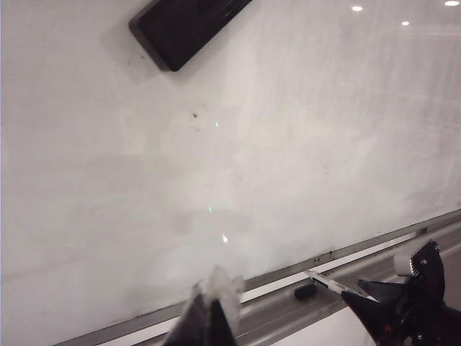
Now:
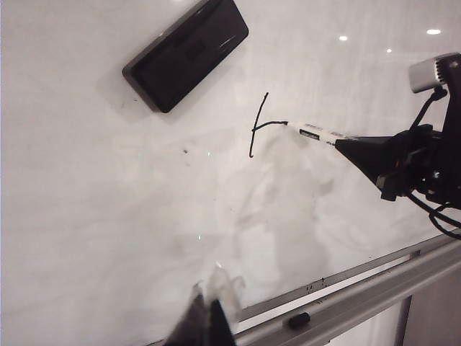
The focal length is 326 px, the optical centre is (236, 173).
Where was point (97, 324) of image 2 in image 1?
[105, 289]
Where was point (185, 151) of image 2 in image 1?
[195, 115]
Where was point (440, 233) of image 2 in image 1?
[450, 210]
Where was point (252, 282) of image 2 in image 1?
[260, 253]
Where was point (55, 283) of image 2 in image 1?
[62, 247]
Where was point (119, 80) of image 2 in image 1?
[125, 33]
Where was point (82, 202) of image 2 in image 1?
[88, 165]
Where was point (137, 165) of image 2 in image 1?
[144, 128]
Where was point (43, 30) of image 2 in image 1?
out of view
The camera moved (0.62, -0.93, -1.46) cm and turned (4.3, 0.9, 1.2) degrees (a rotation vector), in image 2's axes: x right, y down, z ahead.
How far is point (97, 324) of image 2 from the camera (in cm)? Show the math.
Match in image 1: (105, 289)
Lens distortion: small
Corrected for the turn = (105, 289) rotated by (-4.3, -0.9, -1.2) degrees = (98, 321)
Parallax in y = 321 - 324 = -3 px, too small to triangulate
Estimated depth ≈ 33.8 cm
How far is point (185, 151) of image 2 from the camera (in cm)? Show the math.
Match in image 1: (195, 115)
Lens distortion: small
Corrected for the turn = (195, 115) rotated by (-4.3, -0.9, -1.2) degrees = (189, 141)
Parallax in y = 141 - 151 = -10 px
Pixels from centre = 141 - 173 = -32 px
Depth = (focal length · move down - pixels from centre · move ahead) / parallax = (326 · (-0.93) - (-32) · (-1.46)) / (-10) = (-303.18 - 46.72) / (-10) = -349.9 / (-10) = 35.0 cm
